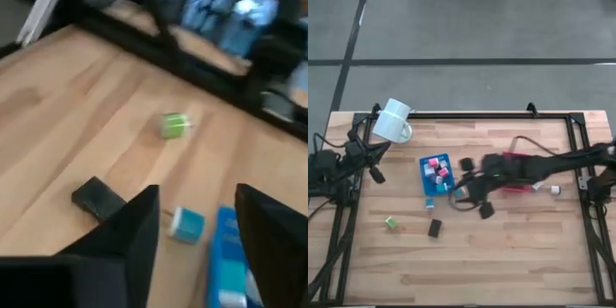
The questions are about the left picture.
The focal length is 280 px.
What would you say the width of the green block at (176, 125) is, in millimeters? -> 44 millimeters.
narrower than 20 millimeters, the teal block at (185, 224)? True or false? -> False.
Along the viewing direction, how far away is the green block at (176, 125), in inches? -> 15.6 inches.
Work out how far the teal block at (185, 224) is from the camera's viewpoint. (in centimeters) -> 29.6 centimeters.
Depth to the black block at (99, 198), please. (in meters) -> 0.294 meters.
